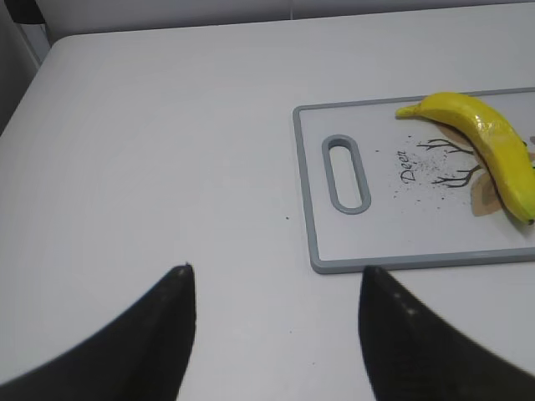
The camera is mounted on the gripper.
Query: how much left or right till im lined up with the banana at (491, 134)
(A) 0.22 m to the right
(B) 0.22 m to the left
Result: (A)
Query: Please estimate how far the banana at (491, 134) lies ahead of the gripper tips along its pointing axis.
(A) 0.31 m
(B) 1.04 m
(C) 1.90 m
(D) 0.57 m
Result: (A)
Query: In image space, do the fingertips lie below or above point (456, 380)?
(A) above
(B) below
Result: (A)
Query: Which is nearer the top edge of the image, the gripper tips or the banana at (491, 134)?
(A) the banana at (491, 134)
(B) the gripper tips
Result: (A)
